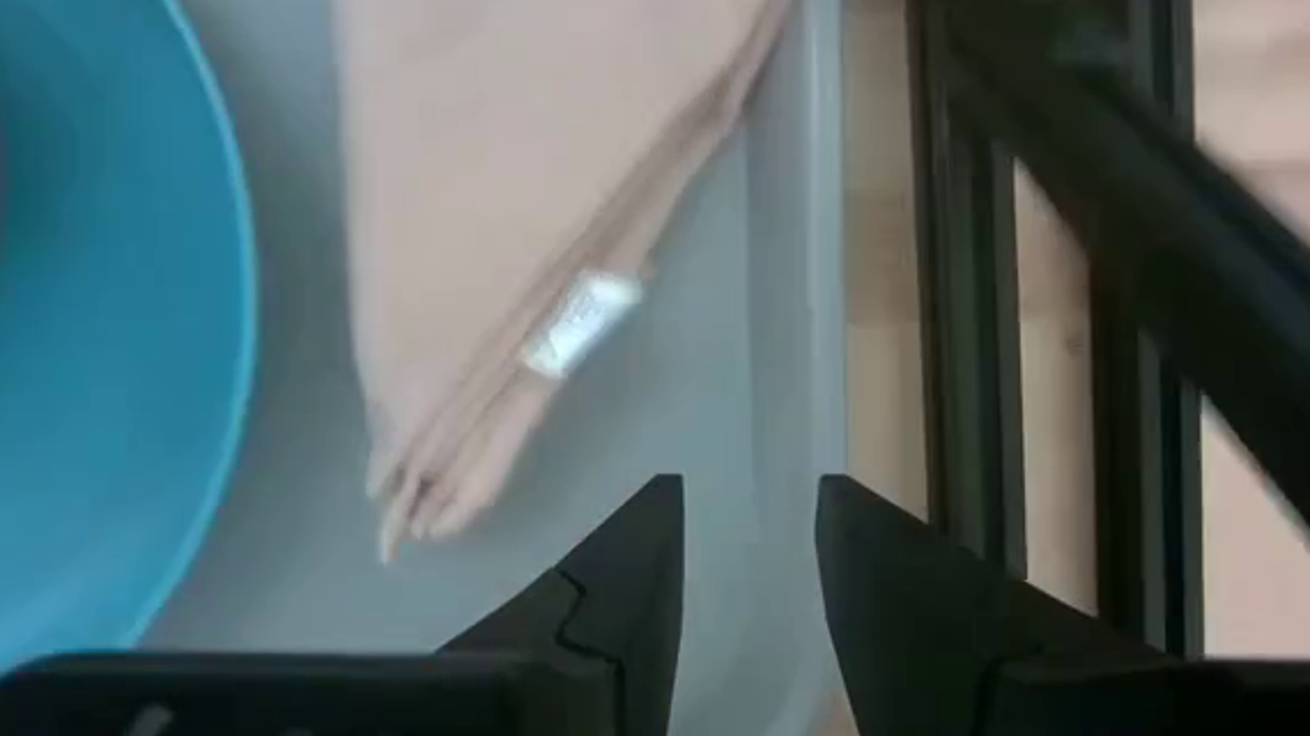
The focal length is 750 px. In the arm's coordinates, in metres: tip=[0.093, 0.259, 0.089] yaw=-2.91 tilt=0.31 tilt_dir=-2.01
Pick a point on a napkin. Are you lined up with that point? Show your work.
Napkin: at (518, 228)
Spot straight below the gripper: (649, 397)
Offset right in the image ~ -0.035 m
Offset up in the image ~ 0.045 m
Image right, in the arm's axes = (cos(yaw), sin(yaw)) = (cos(-2.91), sin(-2.91)) = (-0.973, -0.230)
Image up, in the arm's axes = (-sin(yaw), cos(yaw)) = (0.230, -0.973)
Move = offset right * image right + offset up * image up = -0.035 * (-0.973, -0.230) + 0.045 * (0.230, -0.973) = (0.044, -0.036) m
New position = tip + move = (0.093, 0.259) + (0.044, -0.036) = (0.137, 0.223) m
Distance to move = sqrt(0.044**2 + (-0.036)**2) = 0.057 m
Lined up (within 0.02 m)? 0.057 >= 0.02, so no
